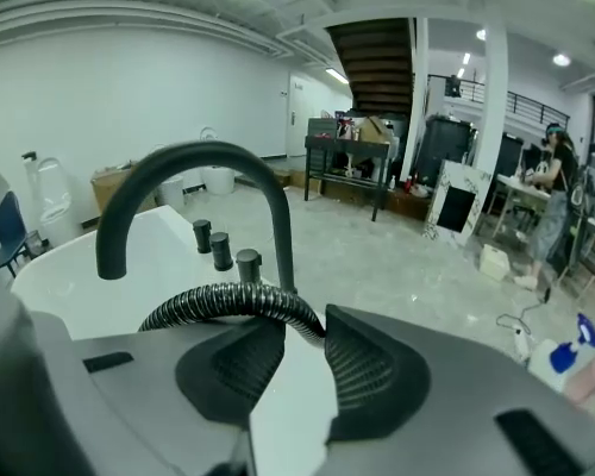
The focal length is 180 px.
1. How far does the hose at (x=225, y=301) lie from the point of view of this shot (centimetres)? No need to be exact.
The hose at (x=225, y=301) sits about 7 cm away.
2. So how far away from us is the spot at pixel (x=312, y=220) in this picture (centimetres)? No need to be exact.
Depth: 189 cm.
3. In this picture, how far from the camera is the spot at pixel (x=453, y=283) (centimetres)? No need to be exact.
Maybe 107 cm.
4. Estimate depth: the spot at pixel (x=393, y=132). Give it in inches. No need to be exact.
Approximately 95 in.
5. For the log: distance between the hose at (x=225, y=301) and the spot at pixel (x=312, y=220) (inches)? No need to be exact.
That's roughly 73 in.
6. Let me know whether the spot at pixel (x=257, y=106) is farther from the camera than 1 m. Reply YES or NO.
YES
